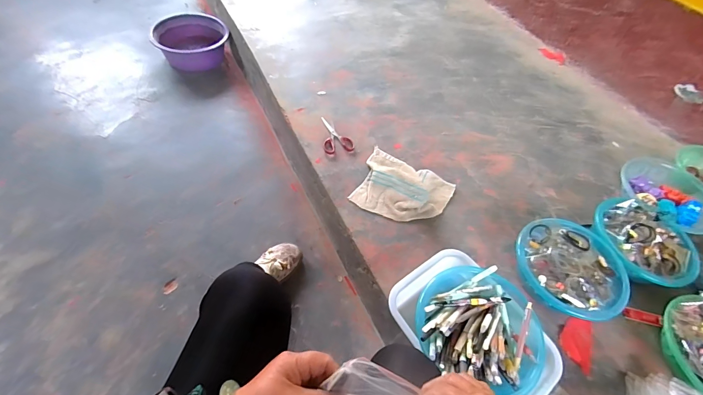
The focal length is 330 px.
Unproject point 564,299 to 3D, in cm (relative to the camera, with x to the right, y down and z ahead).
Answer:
(43.7, 21.0, 69.2)

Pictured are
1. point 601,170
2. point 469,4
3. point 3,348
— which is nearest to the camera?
point 3,348

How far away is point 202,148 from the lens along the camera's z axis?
110.3cm

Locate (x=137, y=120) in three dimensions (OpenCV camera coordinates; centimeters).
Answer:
(-71.5, -25.8, 110.3)

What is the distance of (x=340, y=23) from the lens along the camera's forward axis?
132.6 centimetres

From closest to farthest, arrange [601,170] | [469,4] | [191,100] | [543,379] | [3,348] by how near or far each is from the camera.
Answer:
[543,379] < [3,348] < [601,170] < [191,100] < [469,4]

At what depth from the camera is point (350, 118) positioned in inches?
40.08

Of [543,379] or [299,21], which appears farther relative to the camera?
[299,21]

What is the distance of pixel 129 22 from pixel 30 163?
0.768 metres

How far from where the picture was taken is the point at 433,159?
37.73 inches

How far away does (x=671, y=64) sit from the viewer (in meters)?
1.132

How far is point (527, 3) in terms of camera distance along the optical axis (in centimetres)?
148.4

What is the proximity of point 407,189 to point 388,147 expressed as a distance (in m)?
0.173

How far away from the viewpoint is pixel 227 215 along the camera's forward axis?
965mm

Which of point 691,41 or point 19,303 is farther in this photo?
point 691,41

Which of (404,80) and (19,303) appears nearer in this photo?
(19,303)

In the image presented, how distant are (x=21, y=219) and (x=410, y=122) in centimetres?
110.0

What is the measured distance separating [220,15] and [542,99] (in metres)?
1.330

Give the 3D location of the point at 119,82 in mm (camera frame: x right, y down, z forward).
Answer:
(-845, -418, 1198)

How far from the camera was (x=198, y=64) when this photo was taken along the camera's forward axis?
1297mm

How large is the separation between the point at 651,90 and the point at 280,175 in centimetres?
132.9

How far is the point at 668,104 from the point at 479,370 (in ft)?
4.080

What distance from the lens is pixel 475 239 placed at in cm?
81.7
